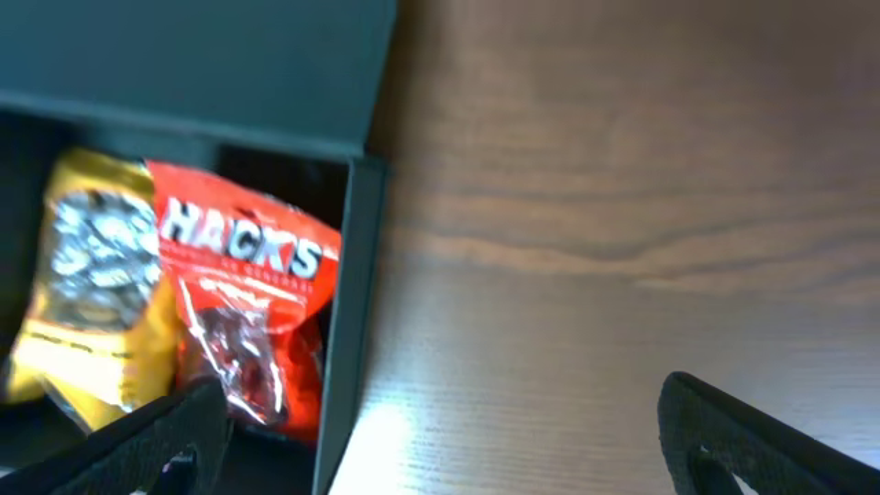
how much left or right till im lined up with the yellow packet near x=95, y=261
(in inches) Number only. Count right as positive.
-8
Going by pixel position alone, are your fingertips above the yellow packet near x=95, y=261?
no
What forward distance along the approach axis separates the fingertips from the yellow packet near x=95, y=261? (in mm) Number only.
150
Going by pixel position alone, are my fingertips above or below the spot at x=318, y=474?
above
